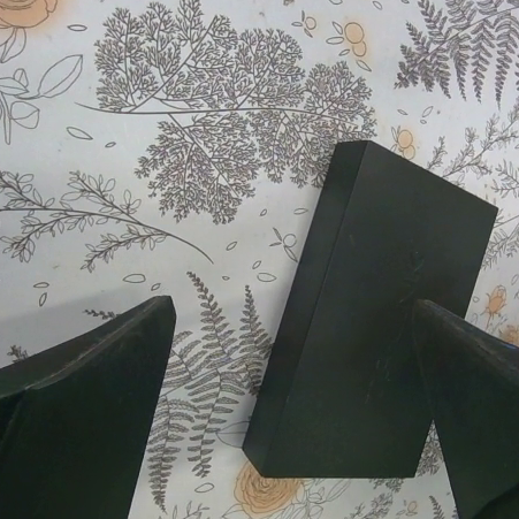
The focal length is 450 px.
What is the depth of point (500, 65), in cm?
26.9
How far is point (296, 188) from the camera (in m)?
0.21
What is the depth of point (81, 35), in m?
0.16
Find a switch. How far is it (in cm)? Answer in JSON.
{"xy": [374, 321], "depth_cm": 21.9}
